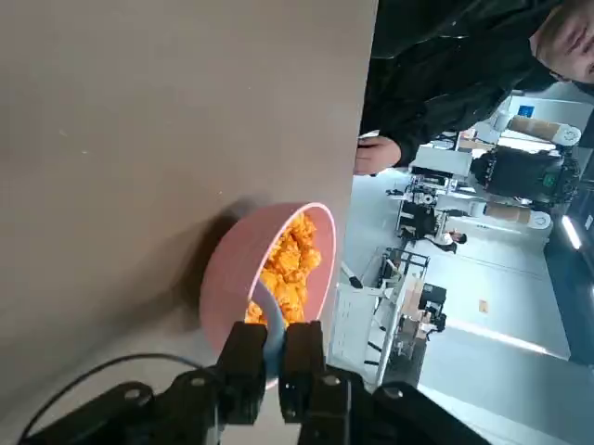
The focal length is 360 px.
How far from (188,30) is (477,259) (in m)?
8.265

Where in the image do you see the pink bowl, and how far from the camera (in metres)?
(223, 277), 0.209 metres

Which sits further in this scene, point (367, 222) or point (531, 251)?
point (531, 251)

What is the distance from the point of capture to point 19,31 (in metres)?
0.117

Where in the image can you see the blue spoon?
[271, 325]

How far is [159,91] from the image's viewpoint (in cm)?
17.4

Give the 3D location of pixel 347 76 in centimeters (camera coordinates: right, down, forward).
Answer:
(5.4, -17.0, 40.5)

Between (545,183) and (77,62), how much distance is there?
6.578 feet

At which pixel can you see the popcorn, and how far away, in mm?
(290, 263), 267 mm

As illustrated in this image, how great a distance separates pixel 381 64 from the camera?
80.7 centimetres

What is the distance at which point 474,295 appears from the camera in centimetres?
663.3

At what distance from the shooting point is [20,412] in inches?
5.90

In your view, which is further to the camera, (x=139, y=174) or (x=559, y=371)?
(x=559, y=371)

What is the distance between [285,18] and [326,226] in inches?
6.20

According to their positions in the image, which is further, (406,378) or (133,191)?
(406,378)

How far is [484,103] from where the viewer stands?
937 millimetres

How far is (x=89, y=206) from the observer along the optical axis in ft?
0.509

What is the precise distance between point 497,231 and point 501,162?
7.463m

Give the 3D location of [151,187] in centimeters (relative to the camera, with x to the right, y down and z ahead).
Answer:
(-7.6, -2.0, 18.5)

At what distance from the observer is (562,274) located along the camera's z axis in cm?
671.6
